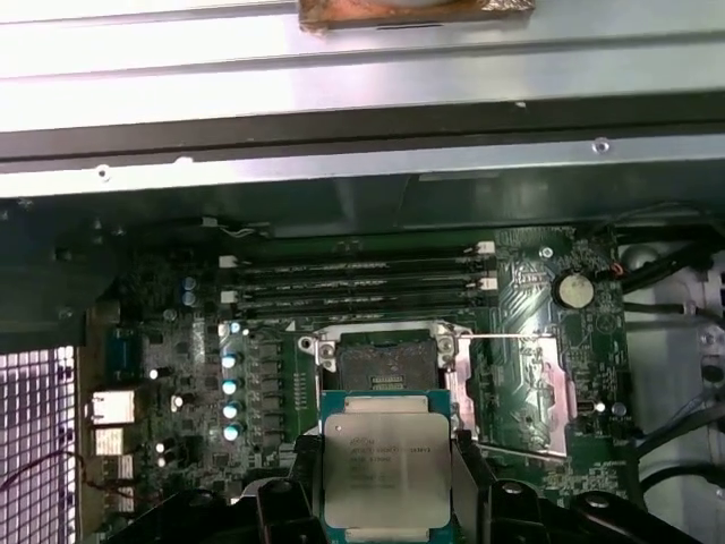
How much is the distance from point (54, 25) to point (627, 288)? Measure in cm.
It's about 41.5 cm.
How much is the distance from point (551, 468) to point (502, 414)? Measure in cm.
It's about 4.2 cm.
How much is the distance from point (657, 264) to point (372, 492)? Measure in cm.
It's about 23.4 cm.
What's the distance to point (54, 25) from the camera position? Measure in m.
About 0.303 m.
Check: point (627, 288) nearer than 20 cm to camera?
No
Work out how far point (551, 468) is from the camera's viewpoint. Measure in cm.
It's about 26.0 cm away.
